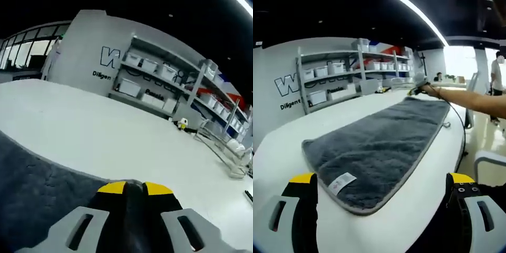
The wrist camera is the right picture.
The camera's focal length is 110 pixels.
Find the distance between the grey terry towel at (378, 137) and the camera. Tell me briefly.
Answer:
0.327 m or so.
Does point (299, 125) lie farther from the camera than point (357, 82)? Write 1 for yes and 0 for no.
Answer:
0
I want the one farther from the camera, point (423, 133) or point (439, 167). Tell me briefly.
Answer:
Point (423, 133).
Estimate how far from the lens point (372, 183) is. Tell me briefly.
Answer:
Roughly 0.174 m.
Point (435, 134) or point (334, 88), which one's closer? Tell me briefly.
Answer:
Point (435, 134) is closest.
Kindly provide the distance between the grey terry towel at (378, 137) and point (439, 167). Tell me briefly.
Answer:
roughly 0.193 m
